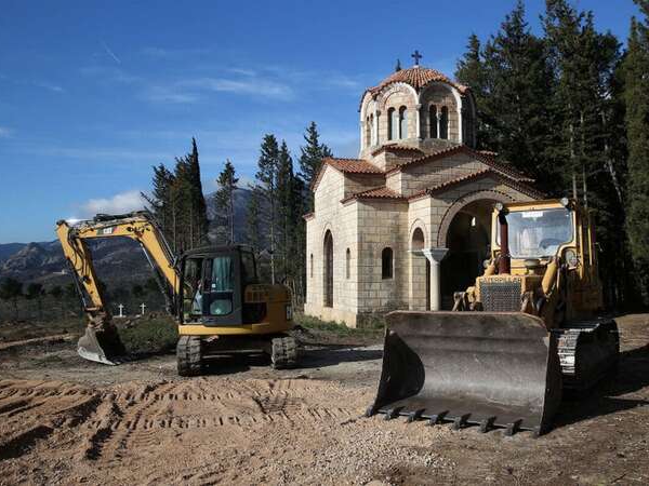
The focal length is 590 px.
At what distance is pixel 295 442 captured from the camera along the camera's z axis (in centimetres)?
659

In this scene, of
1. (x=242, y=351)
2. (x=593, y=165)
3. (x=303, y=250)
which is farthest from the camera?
(x=303, y=250)

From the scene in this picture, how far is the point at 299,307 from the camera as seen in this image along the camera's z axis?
34.9 meters

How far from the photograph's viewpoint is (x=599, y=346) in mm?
8767

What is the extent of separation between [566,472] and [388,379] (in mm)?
2870

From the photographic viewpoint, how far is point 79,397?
9.28 meters

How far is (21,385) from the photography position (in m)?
10.5

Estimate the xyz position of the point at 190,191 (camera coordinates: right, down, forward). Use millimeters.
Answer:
(-9867, -3812, 44527)

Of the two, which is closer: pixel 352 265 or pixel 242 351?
pixel 242 351

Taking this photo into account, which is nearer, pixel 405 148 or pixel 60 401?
pixel 60 401

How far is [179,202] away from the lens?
46.1m

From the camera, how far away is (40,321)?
2911 centimetres

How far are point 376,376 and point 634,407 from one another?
186 inches

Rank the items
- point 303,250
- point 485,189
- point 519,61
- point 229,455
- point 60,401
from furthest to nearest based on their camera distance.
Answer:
1. point 303,250
2. point 519,61
3. point 485,189
4. point 60,401
5. point 229,455

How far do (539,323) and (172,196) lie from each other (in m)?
42.4

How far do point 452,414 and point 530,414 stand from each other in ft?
2.94

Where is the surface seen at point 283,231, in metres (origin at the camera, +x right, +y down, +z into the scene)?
(-3.14, -0.89, 46.48)

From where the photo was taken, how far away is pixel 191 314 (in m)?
12.4

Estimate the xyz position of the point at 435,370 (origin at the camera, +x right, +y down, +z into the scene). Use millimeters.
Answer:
(1467, 1693, 7765)

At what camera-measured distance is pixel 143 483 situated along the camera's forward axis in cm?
545

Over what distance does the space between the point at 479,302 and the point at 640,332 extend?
11241 mm

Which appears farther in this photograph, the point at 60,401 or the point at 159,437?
the point at 60,401

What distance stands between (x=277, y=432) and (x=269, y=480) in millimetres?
1678
